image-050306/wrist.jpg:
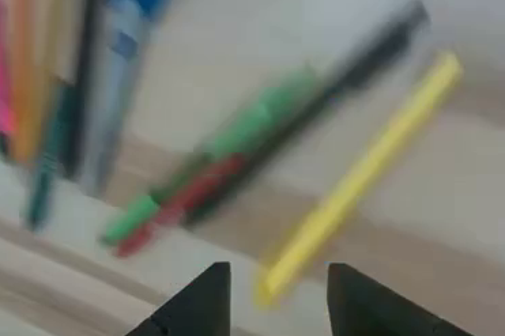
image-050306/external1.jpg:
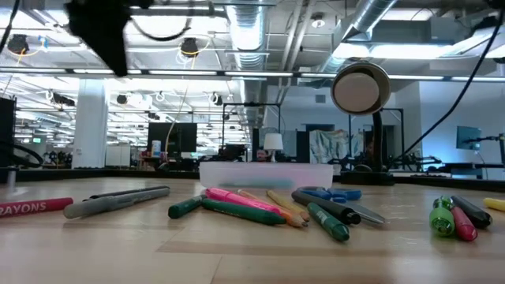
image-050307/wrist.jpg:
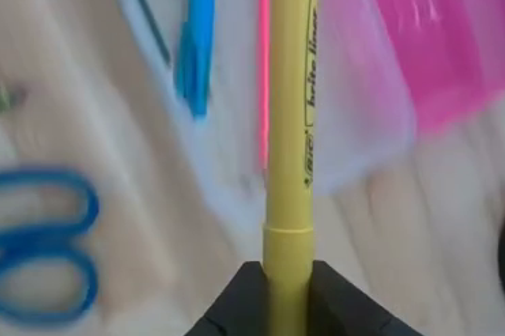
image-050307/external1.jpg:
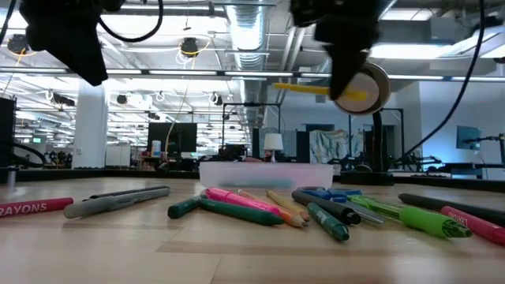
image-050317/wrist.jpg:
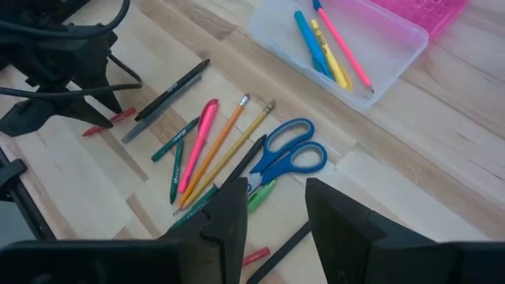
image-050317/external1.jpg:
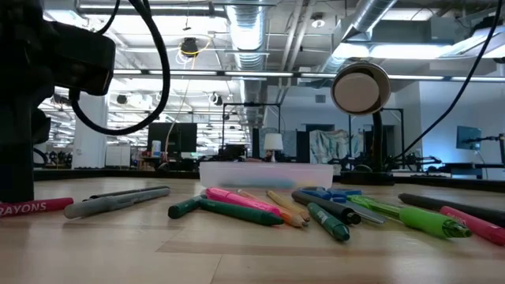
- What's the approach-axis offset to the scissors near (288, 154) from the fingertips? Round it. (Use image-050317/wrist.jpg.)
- That'd be 8 inches.
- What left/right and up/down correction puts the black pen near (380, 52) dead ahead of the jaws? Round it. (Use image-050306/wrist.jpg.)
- Go 2 inches right and 2 inches up.
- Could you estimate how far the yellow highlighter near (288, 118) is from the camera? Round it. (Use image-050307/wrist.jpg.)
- 3 inches.
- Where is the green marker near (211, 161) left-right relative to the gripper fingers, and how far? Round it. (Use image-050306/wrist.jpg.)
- Just about 1 inch left.
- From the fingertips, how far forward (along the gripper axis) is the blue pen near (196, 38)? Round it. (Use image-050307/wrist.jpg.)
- 6 inches along the approach axis.
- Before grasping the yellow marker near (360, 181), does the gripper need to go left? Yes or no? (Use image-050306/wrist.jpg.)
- No.
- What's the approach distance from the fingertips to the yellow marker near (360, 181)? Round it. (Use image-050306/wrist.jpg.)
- 4 inches in the pointing direction.
